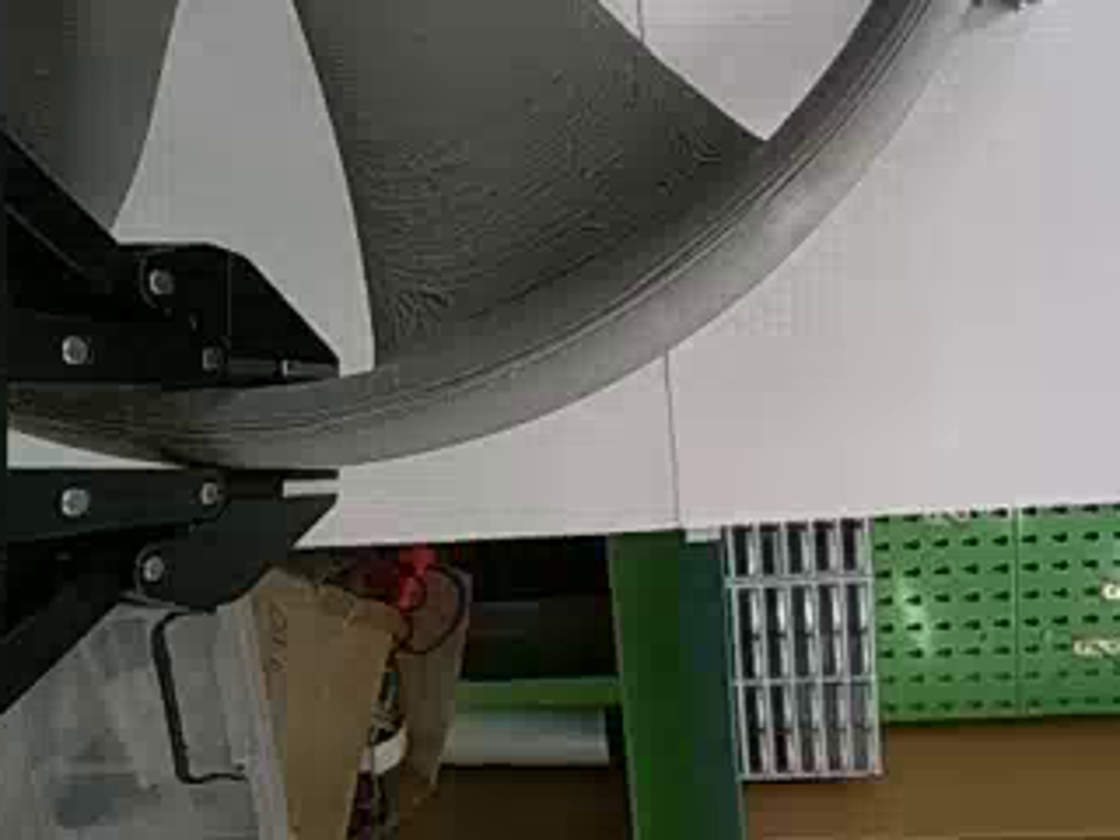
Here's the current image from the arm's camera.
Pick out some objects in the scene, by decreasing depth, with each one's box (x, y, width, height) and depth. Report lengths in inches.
- green pegboard: [872, 511, 146, 210], 51.5 in
- gray metal grate: [724, 522, 158, 258], 46.1 in
- red plastic object: [354, 546, 84, 66], 36.1 in
- brown cardboard box: [252, 574, 147, 266], 32.5 in

